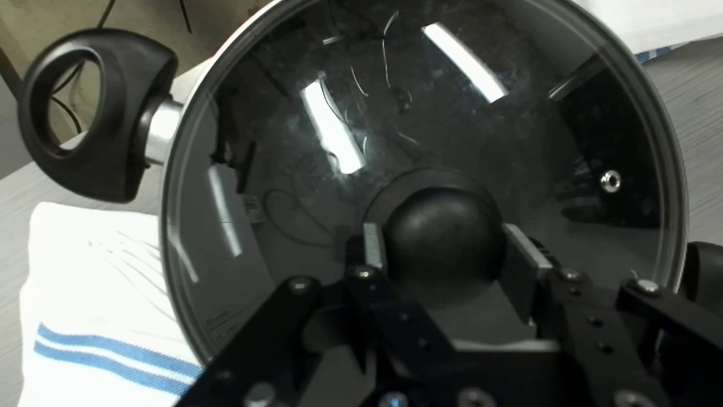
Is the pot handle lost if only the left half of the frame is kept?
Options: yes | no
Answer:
no
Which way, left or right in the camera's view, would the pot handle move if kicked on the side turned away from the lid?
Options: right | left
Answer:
right
